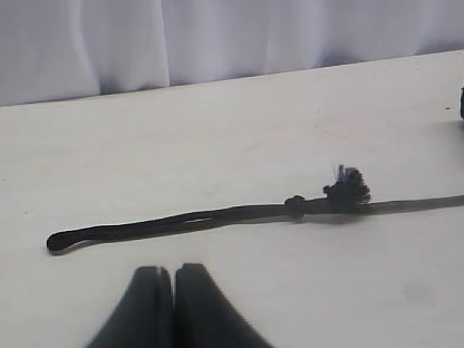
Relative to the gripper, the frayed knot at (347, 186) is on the right.
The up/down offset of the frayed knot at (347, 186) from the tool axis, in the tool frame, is 4 in down.
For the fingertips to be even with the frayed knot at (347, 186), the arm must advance 13 in.
